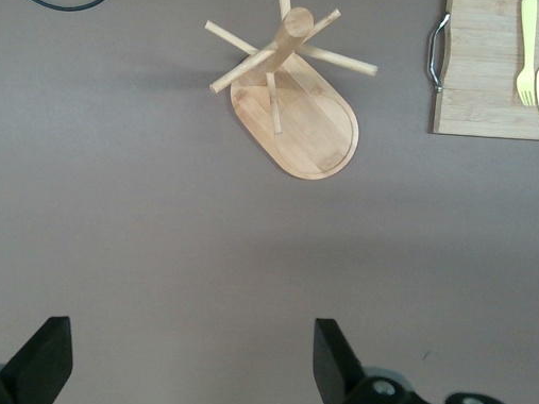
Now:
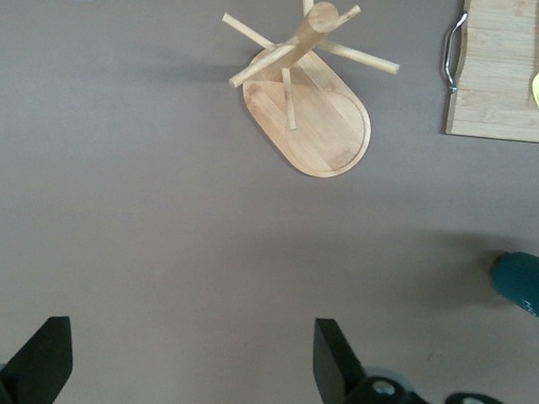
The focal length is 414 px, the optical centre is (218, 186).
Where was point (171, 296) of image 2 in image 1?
[166, 301]
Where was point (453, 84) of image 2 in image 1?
[438, 84]
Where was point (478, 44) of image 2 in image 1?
[462, 43]
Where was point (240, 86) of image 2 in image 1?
[226, 92]
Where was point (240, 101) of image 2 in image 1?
[229, 106]
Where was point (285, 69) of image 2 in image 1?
[269, 74]
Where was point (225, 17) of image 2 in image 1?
[208, 24]
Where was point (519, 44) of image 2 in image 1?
[502, 42]
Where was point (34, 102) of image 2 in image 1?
[25, 113]
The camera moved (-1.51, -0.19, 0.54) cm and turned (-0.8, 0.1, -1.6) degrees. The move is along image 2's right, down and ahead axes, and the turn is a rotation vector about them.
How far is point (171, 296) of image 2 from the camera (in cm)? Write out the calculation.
In image 1: (166, 301)
Lens distortion: small
Corrected for the turn = (166, 301) rotated by (0.8, -0.1, 1.6) degrees = (162, 293)
Disparity in x = 162 - 171 = -9 px, too small to triangulate
Estimated depth ≈ 65.1 cm
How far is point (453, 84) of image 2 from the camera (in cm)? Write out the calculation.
In image 1: (438, 84)
Lens distortion: small
Corrected for the turn = (438, 84) rotated by (0.8, -0.1, 1.6) degrees = (441, 84)
Disparity in x = 441 - 453 = -12 px
Pixels from centre = 441 - 218 = 223 px
Depth = (focal length · move right - pixels from centre · move ahead) / disparity = (414 · (-1.51) - 223 · 0.54) / (-12) = (-625.14 - 120.42) / (-12) = -745.56 / (-12) = 62.1 cm
